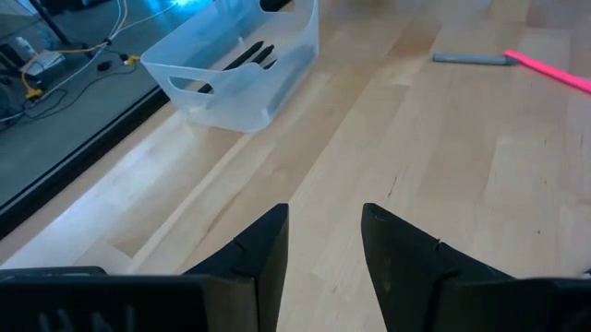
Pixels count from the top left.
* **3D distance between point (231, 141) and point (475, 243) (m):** 0.24
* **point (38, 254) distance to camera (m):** 0.27
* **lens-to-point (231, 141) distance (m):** 0.32
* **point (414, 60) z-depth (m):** 0.37
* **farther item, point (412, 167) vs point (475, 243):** point (412, 167)
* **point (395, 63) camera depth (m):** 0.37
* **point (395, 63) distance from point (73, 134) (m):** 2.27
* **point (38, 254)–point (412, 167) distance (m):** 0.34
